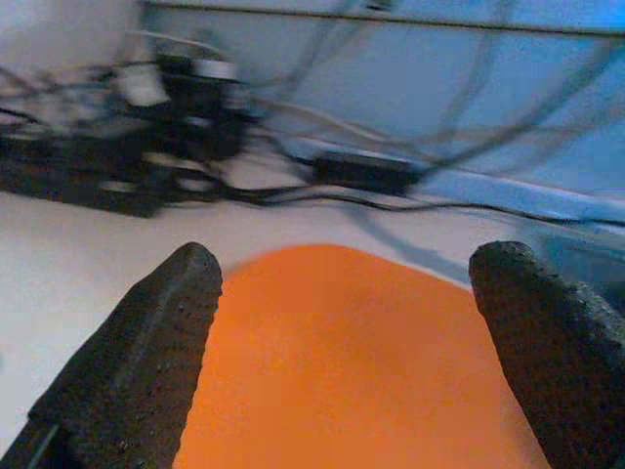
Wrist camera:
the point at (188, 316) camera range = 3.1 in
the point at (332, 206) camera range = 16.9 in
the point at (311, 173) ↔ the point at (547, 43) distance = 11.1 in
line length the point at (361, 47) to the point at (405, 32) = 2.1 in
